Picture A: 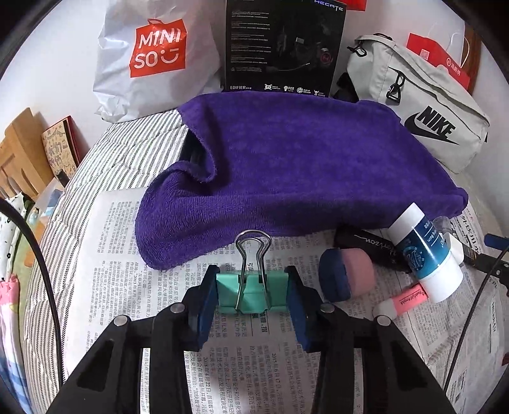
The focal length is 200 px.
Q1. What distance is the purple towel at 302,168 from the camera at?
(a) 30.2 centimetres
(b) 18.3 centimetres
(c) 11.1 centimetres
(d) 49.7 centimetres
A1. b

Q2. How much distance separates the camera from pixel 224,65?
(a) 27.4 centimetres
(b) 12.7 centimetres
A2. a

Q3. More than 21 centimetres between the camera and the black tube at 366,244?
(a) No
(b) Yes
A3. a

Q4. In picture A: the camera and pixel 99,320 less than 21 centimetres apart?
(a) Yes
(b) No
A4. a

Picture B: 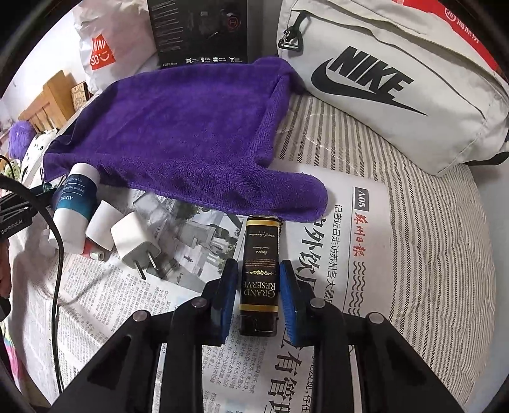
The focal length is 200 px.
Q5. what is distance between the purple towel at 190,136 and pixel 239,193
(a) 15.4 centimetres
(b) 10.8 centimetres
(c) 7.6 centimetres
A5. b

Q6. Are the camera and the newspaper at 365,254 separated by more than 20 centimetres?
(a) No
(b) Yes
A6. a

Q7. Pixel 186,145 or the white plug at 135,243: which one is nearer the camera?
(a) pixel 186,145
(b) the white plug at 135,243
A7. b

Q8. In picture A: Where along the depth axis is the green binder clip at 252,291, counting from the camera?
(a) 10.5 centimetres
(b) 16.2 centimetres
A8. a

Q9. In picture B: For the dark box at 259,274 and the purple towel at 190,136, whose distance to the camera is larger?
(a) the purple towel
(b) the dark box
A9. a

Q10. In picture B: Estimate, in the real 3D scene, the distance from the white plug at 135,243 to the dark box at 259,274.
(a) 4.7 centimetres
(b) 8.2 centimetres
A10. b

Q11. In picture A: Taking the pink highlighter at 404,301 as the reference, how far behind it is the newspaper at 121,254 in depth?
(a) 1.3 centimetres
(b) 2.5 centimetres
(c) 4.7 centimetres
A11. b

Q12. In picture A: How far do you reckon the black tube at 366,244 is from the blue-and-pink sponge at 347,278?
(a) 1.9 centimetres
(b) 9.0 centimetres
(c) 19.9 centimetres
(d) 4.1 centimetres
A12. d

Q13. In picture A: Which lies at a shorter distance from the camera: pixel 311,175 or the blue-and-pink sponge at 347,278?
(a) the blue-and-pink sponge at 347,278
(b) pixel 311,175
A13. a

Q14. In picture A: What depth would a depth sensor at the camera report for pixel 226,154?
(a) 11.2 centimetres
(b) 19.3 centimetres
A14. b

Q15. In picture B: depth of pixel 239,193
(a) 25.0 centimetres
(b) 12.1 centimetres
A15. b

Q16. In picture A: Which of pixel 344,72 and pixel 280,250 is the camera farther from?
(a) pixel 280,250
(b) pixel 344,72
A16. b

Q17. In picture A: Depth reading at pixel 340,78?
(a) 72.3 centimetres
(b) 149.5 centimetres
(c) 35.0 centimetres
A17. c

